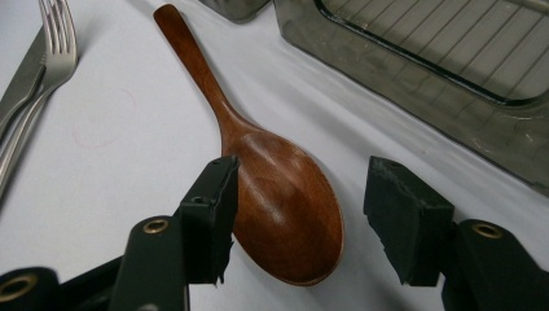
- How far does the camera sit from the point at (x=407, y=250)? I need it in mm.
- 68 mm
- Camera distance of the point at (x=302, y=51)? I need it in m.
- 0.150 m
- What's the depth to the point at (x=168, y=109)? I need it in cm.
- 15.1 cm
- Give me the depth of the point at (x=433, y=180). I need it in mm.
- 111 mm
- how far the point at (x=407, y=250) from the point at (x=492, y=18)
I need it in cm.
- 13.4 cm
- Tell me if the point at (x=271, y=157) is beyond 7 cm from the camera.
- yes
